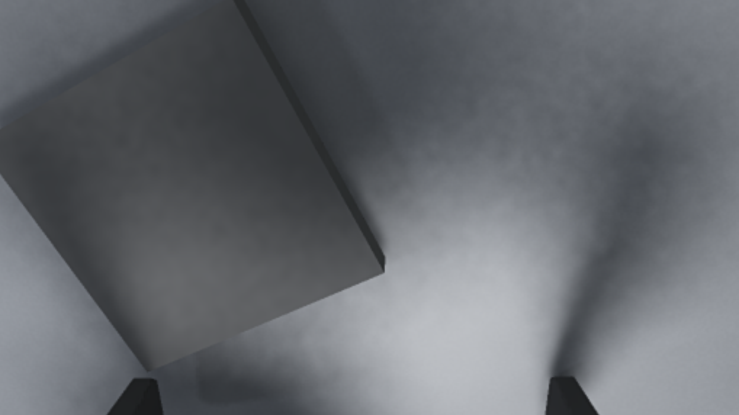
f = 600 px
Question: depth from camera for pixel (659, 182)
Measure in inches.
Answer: 4.7 inches.

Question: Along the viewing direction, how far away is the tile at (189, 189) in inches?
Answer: 4.7 inches.

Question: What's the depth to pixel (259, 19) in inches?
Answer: 4.4 inches.

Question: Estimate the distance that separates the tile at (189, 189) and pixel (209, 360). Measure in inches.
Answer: 1.8 inches.

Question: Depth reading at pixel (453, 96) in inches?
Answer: 4.6 inches.

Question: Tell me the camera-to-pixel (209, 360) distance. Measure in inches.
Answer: 5.6 inches.

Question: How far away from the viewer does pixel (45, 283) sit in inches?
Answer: 5.4 inches.

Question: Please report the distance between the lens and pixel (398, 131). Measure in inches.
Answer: 4.7 inches.

